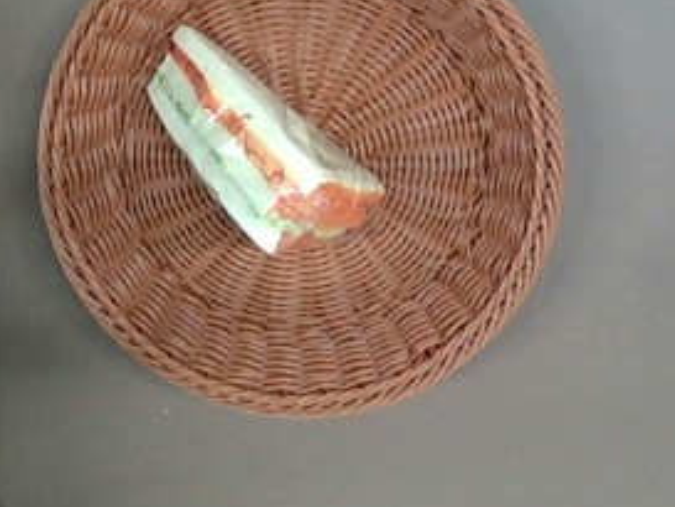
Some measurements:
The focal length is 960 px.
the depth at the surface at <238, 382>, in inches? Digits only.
22.8
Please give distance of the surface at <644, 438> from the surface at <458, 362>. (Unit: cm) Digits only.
15.9
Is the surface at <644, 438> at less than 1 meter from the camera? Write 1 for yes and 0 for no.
1
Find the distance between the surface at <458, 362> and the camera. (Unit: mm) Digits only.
563
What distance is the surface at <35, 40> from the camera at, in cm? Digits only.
56.9
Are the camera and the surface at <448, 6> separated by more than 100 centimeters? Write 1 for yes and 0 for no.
0
